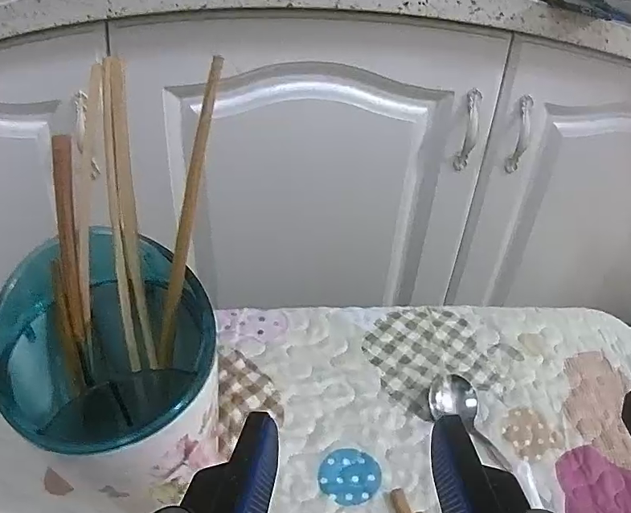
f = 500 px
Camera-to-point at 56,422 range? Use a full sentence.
Along the camera's viewing axis, the point at 56,422 is 21.0 cm out.
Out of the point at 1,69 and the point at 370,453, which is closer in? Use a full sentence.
Of the point at 1,69 and the point at 370,453, the one in front from the camera's view is the point at 370,453.
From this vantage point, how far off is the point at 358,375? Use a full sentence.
Along the camera's viewing axis, the point at 358,375 is 36.2 cm out.
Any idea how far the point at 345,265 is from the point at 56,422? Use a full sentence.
The actual distance between the point at 345,265 and the point at 56,422 is close to 51.2 cm.
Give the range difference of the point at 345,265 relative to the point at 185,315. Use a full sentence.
The range offset of the point at 345,265 beyond the point at 185,315 is 43.5 cm.
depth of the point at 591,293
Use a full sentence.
The range from the camera to the point at 591,293 is 78.3 cm.
